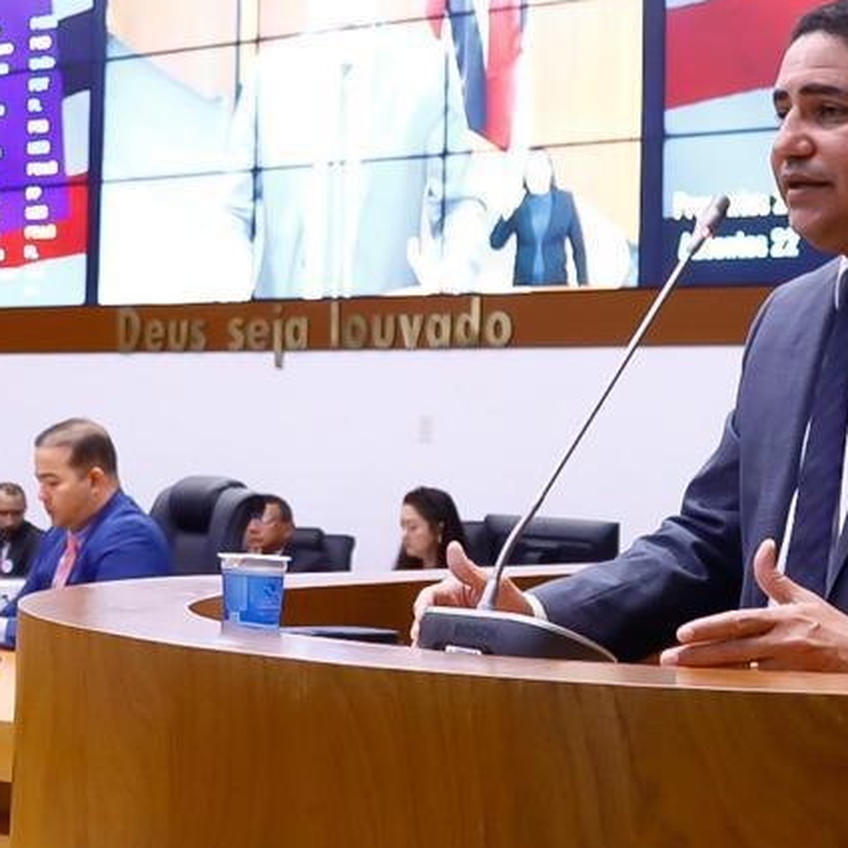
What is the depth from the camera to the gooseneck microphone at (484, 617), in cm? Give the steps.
Opposite edges: (728, 202), (422, 644)
True span across the line of sight ≈ 43.6 cm
Apparent span = √((728 - 422)² + (644 - 202)²) = 538 px
Focal length ≈ 1850 px
Distance from the camera = focal length · true span / apparent span = 1850 · 43.6 / 538 = 149.9 cm
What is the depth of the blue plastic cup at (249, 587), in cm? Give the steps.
Opposite edges: (254, 554), (254, 628)
True span across the line of sight ≈ 6.7 cm
Apparent span = 628 - 554 = 74 px
Distance from the camera = focal length · true span / apparent span = 1850 · 6.7 / 74 = 167.5 cm
